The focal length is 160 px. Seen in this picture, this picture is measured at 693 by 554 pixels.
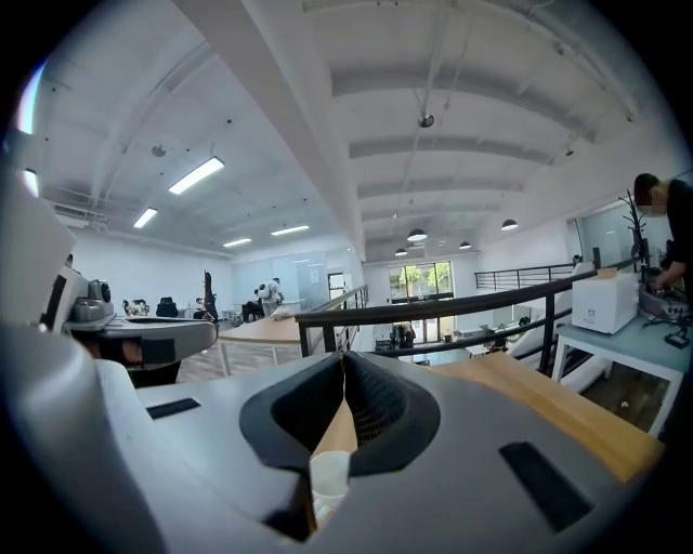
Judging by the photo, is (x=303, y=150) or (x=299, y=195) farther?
(x=299, y=195)

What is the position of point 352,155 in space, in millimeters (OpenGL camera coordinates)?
(110, 2332, -2789)

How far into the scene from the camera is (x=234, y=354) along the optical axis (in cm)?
266.4

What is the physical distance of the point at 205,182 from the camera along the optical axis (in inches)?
107.87

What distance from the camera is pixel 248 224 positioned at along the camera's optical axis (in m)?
5.026

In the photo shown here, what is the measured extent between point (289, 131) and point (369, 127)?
223.2cm

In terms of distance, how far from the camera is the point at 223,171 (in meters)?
2.627

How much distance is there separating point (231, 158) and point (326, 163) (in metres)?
2.659

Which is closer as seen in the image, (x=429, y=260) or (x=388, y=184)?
(x=388, y=184)

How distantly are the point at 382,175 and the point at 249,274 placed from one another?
546.8 cm

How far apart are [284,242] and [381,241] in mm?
3733

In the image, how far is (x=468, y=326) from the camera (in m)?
5.359

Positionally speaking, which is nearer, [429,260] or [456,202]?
[456,202]

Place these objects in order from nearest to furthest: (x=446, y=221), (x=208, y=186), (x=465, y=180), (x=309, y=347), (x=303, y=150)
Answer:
1. (x=309, y=347)
2. (x=303, y=150)
3. (x=208, y=186)
4. (x=465, y=180)
5. (x=446, y=221)

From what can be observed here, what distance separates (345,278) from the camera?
5.648m

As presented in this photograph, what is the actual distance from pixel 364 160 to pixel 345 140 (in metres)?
0.672

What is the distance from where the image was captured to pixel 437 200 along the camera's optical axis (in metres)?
4.495

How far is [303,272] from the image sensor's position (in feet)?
17.841

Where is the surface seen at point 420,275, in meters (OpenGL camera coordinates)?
(2.844, -0.031, -6.004)

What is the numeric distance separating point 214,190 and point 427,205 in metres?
6.087

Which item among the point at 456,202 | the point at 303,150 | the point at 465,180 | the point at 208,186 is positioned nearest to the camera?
the point at 303,150

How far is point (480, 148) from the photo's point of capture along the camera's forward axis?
7.687 ft

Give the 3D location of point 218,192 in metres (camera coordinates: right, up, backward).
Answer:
(-3.235, 2.080, -3.244)
